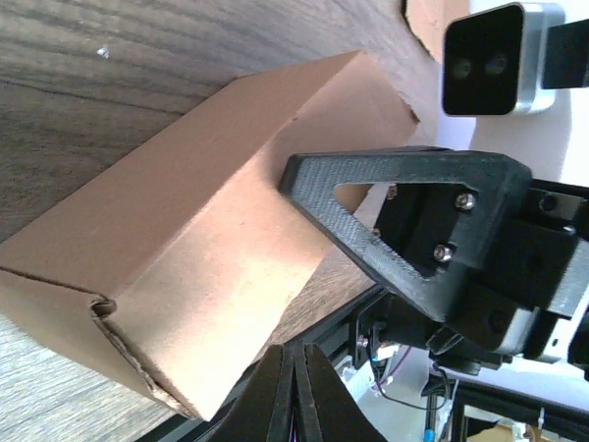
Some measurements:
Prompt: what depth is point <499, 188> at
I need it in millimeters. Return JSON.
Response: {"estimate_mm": 139}

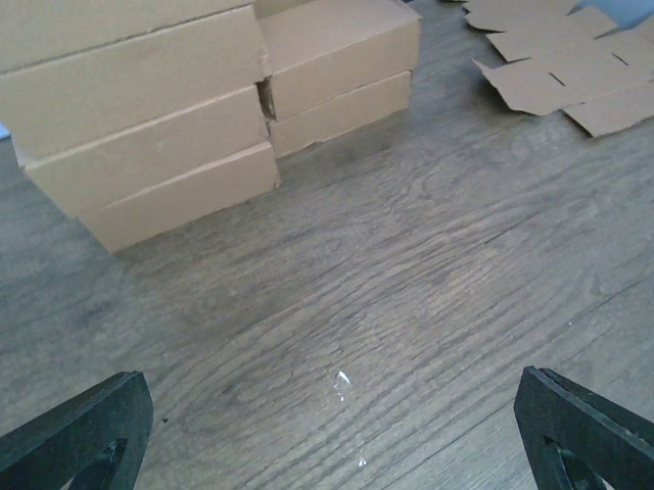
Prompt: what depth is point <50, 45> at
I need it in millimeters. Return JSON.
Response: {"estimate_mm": 234}

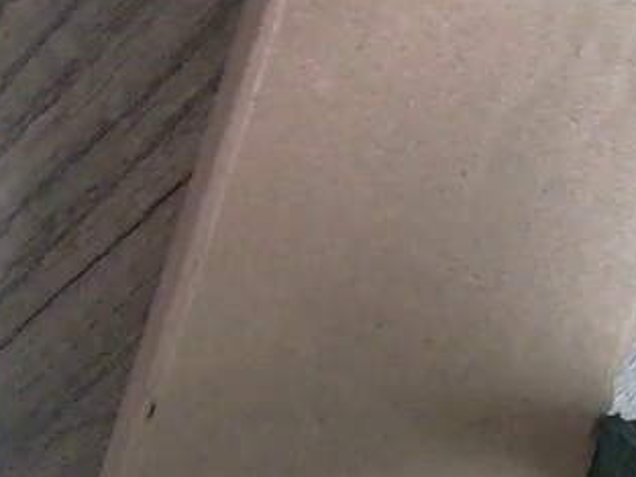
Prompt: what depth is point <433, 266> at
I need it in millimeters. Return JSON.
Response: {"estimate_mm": 92}

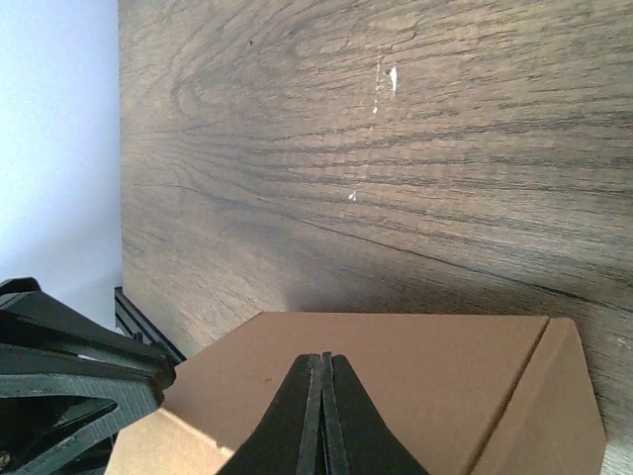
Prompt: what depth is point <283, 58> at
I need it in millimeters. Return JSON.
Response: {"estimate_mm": 256}

